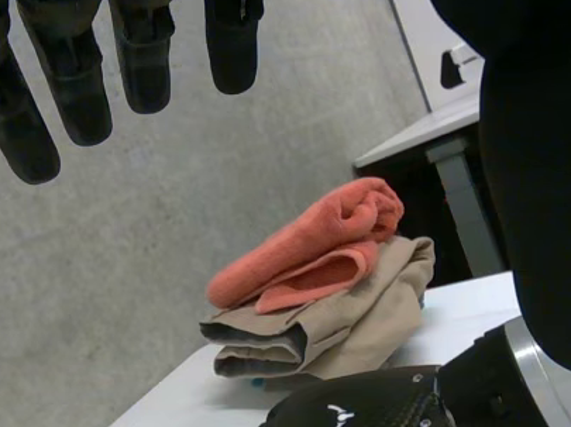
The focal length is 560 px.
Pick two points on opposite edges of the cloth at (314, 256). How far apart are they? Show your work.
Actual size ~ 20.3 cm
Edge pixels: (259, 297), (396, 198)
Apparent size = sqrt((396 - 259)**2 + (297 - 198)**2) = 169 px
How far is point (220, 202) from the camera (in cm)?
119.9
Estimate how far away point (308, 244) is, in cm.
58.7
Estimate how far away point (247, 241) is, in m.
1.246
